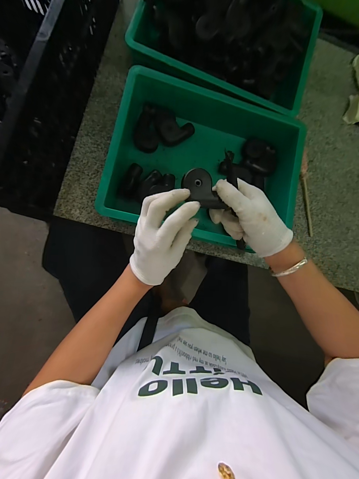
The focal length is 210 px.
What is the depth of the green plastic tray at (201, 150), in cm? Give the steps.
Opposite edges: (111, 138), (298, 187)
Physical span ≈ 37.7 cm
Span in pixels = sqrt((298 - 111)^2 + (187 - 138)^2) = 193 px
Depth = focal length * physical span / span in pixels = 210 * 37.7 / 193 = 41.0 cm
